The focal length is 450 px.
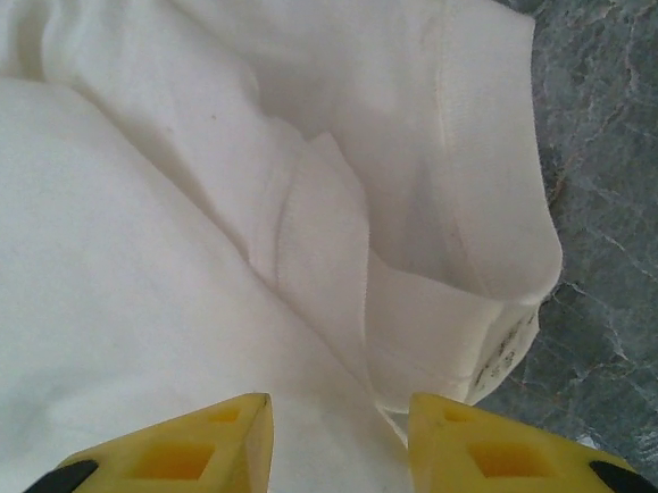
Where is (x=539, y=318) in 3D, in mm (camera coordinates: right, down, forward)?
(57, 20, 119)

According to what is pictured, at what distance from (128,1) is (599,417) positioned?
0.182m

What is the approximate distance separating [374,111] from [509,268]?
0.184 feet

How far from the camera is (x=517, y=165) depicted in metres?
0.113

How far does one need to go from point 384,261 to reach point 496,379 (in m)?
0.043

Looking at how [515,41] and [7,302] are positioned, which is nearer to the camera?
[515,41]

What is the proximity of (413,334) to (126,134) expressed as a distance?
0.096 m

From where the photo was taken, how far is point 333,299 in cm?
11.4

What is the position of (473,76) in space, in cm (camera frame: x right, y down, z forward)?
(3.8, -4.4, 11.4)

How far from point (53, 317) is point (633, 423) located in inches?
6.50

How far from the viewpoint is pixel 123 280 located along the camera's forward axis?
12.5 centimetres

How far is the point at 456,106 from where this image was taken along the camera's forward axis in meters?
0.115

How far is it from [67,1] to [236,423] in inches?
5.73

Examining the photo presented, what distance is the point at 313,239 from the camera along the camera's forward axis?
0.378 ft

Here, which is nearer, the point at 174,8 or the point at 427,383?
the point at 427,383

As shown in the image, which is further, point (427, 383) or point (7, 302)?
point (7, 302)

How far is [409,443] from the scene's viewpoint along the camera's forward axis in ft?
0.306

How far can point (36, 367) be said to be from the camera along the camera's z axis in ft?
0.450

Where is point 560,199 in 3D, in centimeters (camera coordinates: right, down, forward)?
(6.1, -1.2, 11.4)

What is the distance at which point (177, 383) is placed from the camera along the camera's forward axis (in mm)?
128

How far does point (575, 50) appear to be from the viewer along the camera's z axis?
109mm
